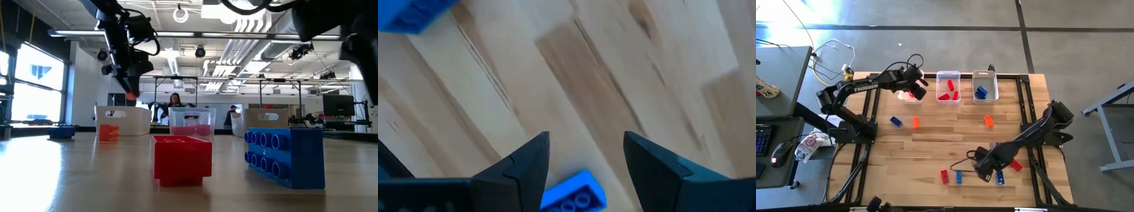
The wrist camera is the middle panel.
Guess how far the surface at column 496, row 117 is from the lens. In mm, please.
176 mm

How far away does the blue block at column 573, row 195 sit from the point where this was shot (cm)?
17.7 cm

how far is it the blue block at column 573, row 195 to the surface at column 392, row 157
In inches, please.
7.3 in

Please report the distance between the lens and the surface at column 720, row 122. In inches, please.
6.6 in

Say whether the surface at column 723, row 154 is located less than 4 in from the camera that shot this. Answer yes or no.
no

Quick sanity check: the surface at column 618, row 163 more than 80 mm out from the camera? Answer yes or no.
yes

